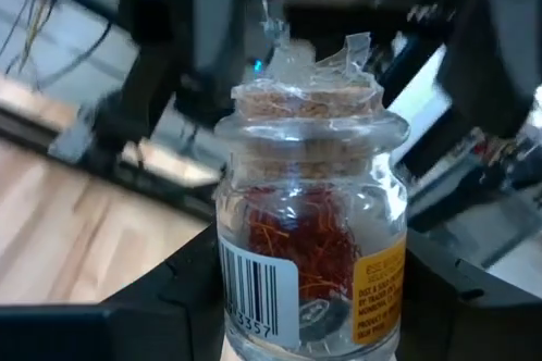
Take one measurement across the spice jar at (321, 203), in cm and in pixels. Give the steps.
Real span ≈ 3.6 cm
Edge pixels: (217, 203), (406, 203)
Span in the image = 406 - 217 = 189 px
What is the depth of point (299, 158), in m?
0.059
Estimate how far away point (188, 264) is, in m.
0.073
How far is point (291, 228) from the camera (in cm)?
6.0
